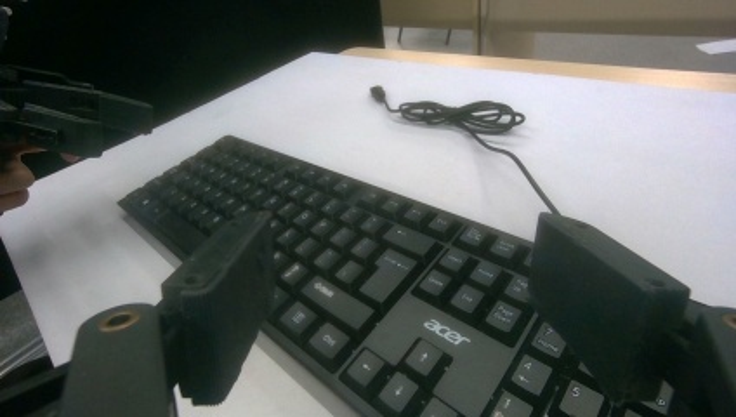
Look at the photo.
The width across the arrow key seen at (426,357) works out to 1.2 centimeters.
